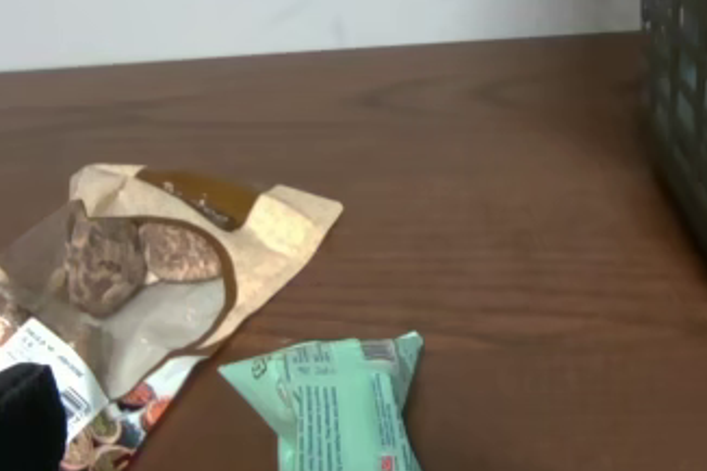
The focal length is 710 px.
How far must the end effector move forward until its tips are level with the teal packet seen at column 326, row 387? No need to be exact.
12 cm.
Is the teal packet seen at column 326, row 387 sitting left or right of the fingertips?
Left.
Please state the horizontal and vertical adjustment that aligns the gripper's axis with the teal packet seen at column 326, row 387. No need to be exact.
2 cm to the left / 11 cm down.
